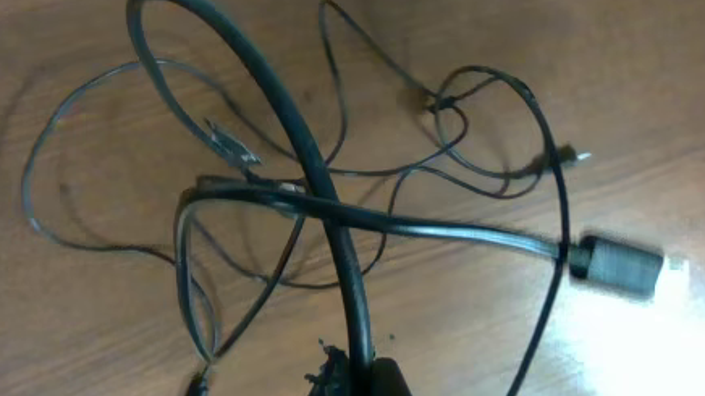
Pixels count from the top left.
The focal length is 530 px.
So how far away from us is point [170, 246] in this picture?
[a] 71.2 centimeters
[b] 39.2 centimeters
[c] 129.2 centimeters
b
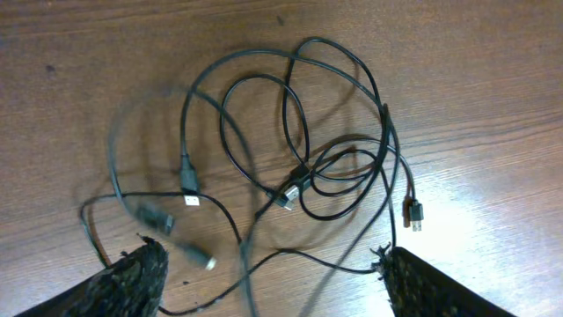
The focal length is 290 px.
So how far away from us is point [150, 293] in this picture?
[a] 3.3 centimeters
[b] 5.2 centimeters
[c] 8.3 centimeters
c
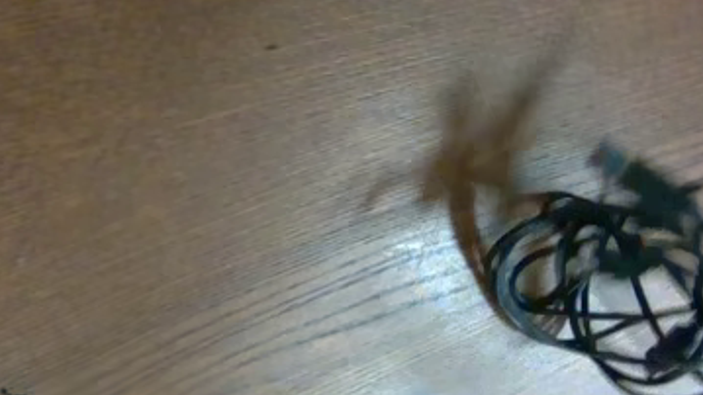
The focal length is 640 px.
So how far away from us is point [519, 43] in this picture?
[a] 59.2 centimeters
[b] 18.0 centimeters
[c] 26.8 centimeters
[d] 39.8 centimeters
c
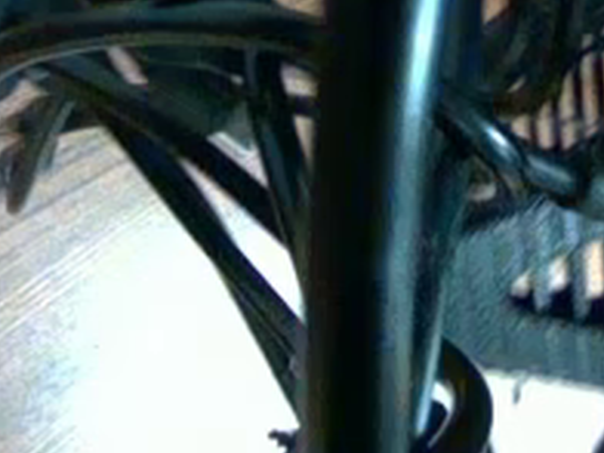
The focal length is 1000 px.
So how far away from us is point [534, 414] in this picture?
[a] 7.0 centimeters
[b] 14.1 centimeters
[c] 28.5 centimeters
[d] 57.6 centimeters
d
